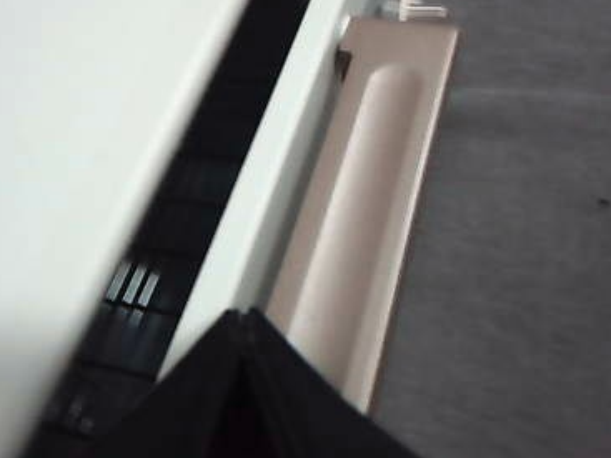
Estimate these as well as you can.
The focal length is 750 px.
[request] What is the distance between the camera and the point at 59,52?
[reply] 17.6 centimeters.
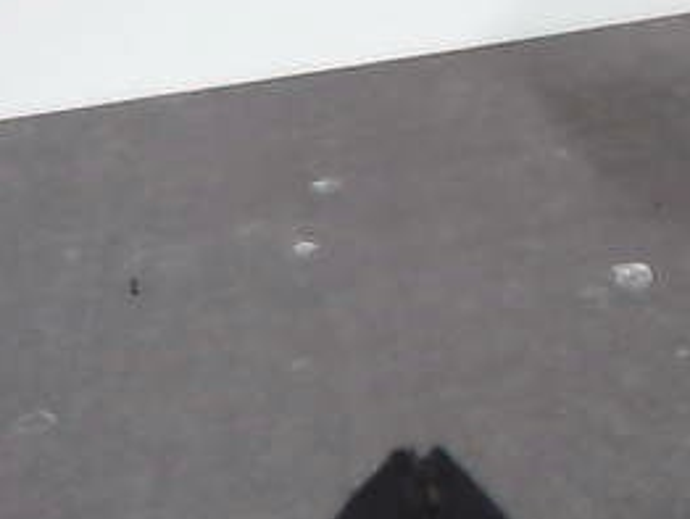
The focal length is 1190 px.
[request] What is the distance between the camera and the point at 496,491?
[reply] 36.6 centimeters.
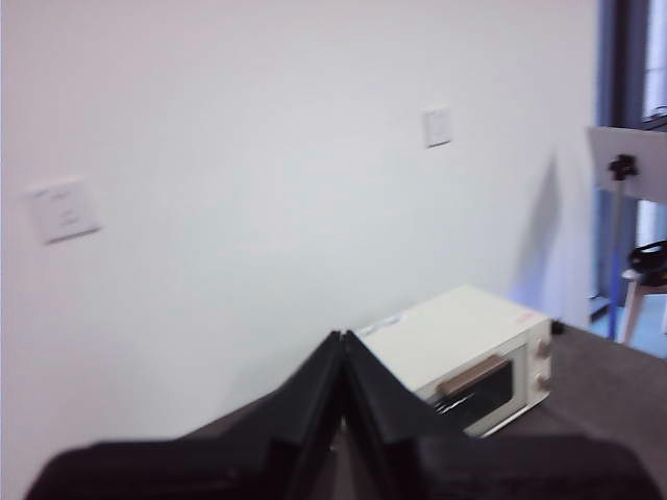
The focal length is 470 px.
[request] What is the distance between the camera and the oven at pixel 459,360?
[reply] 75.8 centimeters.
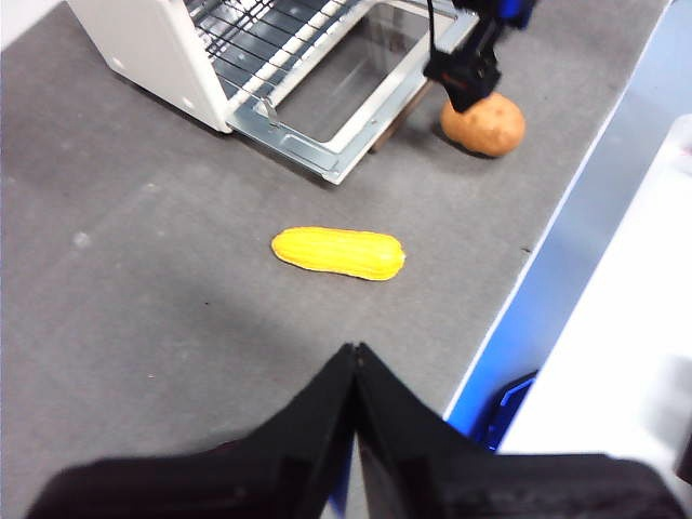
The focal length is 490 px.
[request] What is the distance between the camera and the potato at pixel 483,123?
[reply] 51.2 centimeters.
